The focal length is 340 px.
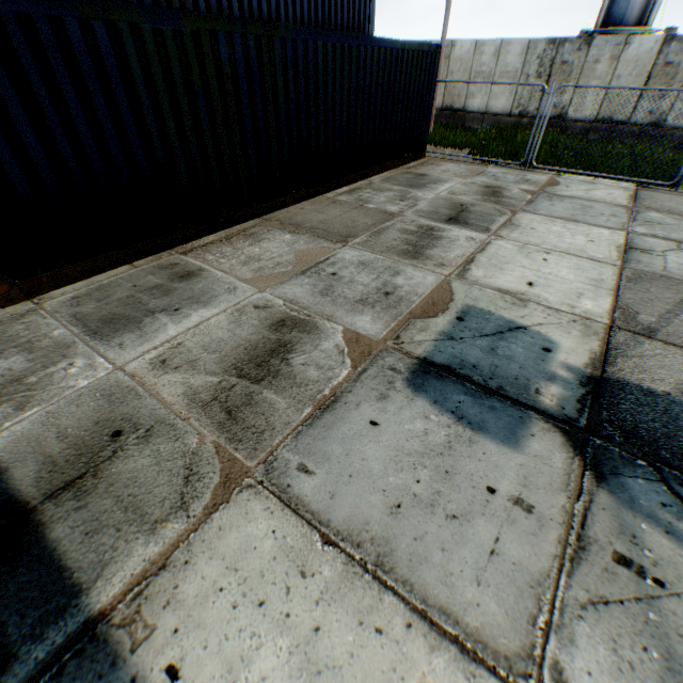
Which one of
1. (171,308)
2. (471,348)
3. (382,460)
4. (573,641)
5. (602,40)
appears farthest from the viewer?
(602,40)

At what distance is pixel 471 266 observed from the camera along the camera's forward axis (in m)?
5.45

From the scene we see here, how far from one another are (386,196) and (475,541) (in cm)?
777

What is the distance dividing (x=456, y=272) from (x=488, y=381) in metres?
2.37

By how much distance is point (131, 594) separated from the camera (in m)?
2.00

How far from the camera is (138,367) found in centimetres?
350

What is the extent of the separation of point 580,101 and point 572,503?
780 inches

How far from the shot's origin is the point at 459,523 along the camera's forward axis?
2350 mm

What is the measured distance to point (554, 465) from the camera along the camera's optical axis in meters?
2.71

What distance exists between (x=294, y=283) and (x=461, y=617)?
4.07m

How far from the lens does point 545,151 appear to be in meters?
13.3

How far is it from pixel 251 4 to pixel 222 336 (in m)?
8.62

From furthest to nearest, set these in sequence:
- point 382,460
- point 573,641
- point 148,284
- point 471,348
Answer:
point 148,284 → point 471,348 → point 382,460 → point 573,641

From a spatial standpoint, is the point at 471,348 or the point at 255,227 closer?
the point at 471,348

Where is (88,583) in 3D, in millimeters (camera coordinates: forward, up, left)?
(2043, -1446, 1516)

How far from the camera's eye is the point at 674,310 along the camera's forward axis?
453 centimetres

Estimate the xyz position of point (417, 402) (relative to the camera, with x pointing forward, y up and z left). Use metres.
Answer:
(3.19, -0.57, -0.71)

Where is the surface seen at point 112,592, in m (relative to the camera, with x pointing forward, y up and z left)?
(2.01, -1.48, 1.35)

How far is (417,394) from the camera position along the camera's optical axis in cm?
328

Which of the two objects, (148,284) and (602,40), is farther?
(602,40)

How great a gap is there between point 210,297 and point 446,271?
3.49 m

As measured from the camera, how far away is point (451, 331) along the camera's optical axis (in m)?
4.08

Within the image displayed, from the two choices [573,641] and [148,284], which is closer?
[573,641]
